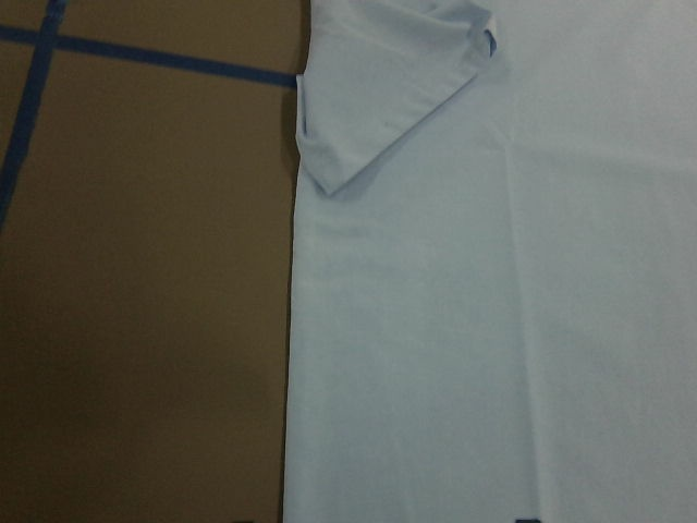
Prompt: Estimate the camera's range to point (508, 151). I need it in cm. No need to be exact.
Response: It's 30cm away.

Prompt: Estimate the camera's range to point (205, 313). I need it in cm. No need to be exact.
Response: It's 24cm away.

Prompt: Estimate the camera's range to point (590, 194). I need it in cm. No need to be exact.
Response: It's 31cm away.

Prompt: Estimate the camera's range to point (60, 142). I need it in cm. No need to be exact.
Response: It's 24cm away.

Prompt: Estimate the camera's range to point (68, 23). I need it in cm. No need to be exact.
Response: It's 26cm away.

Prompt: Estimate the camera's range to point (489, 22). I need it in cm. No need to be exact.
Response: It's 31cm away.

